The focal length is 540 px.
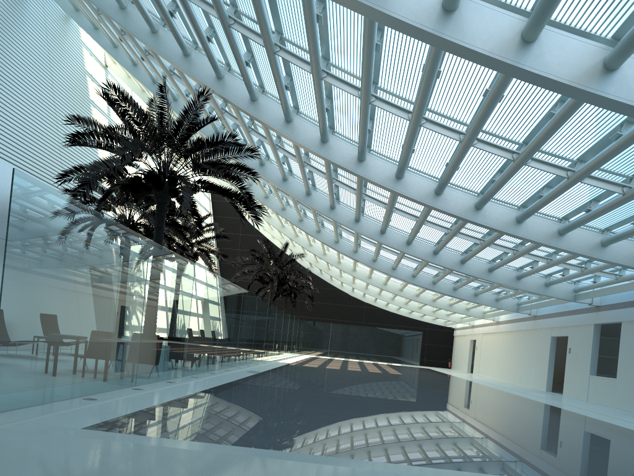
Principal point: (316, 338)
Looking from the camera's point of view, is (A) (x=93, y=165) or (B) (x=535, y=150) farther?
(A) (x=93, y=165)

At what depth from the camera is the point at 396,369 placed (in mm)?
32041

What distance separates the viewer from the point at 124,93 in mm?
12154

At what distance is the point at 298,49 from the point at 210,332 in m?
7.42

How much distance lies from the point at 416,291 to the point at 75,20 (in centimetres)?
1998

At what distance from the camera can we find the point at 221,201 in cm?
4392

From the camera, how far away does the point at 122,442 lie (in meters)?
5.07

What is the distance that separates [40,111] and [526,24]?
18.2 m

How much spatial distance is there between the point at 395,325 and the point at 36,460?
1565 inches

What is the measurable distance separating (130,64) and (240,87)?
8.84m

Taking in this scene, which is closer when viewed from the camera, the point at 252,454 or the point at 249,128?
the point at 252,454

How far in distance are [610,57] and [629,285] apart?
10.1 m

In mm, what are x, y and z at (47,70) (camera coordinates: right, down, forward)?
(-9857, -9795, 19779)

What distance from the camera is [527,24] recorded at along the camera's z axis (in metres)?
5.84

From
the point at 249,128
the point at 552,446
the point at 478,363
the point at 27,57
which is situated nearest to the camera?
the point at 552,446

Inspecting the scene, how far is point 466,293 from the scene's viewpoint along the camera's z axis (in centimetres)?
2412

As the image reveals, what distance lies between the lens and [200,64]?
41.2ft

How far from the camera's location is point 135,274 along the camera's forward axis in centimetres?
919

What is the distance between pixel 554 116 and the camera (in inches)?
293

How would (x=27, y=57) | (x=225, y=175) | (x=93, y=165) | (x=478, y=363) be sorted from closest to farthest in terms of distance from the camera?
1. (x=93, y=165)
2. (x=225, y=175)
3. (x=27, y=57)
4. (x=478, y=363)

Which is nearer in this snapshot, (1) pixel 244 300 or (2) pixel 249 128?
(2) pixel 249 128

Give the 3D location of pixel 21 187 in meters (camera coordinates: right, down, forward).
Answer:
(-3.24, -1.66, 5.93)

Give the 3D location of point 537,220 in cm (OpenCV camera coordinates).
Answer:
(493, -264, 1206)
